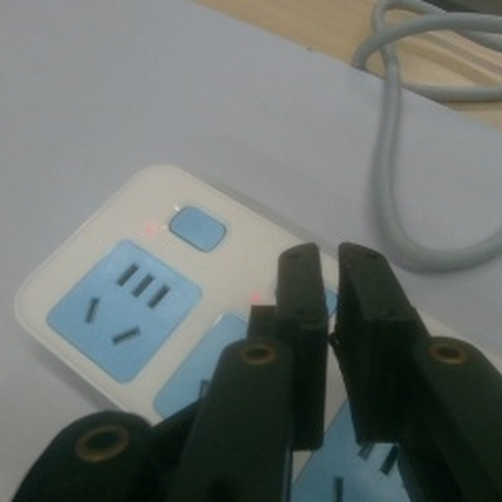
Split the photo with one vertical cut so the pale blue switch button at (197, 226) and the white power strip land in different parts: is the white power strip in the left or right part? left
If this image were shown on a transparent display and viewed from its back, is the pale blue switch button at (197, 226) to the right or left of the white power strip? left
